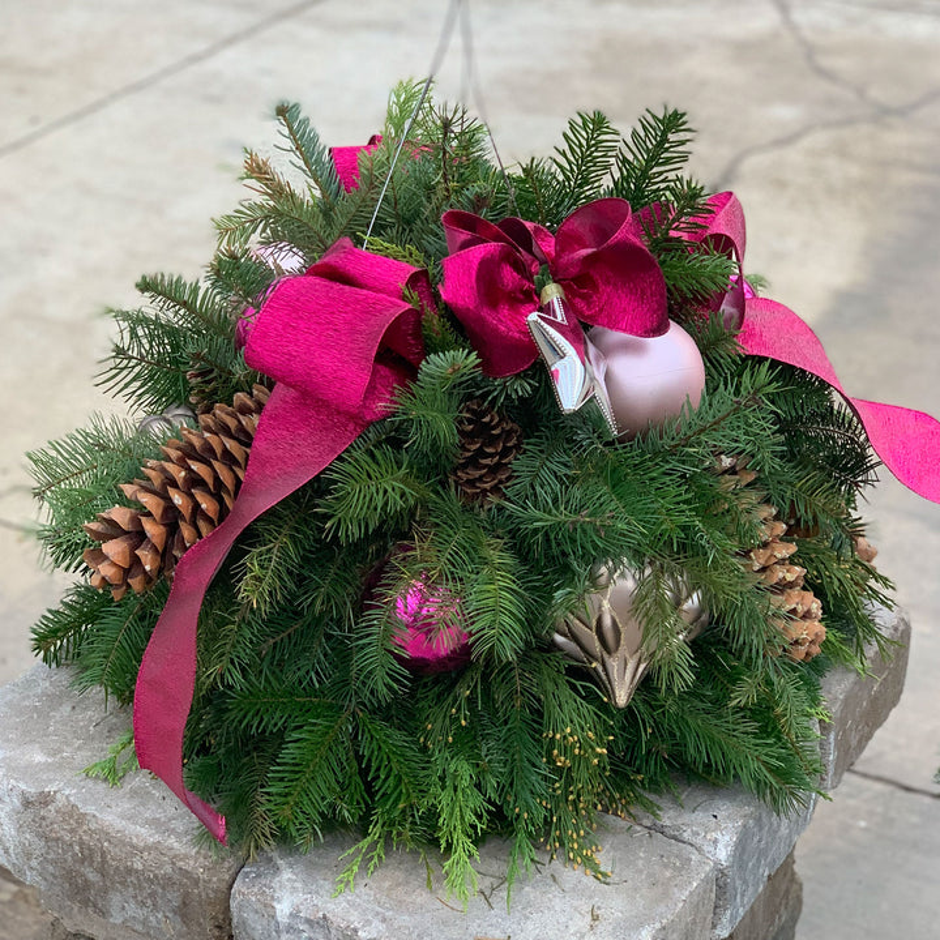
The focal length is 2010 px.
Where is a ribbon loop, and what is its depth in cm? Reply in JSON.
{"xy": [571, 261], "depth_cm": 129.0}
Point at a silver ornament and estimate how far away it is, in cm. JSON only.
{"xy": [620, 632], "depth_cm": 126.5}
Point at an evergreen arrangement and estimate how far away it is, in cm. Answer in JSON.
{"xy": [468, 534], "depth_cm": 127.3}
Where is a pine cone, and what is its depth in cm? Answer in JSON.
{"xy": [175, 498], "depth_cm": 126.9}
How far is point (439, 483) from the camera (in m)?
1.30
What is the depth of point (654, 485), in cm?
125.5
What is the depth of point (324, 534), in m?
1.29
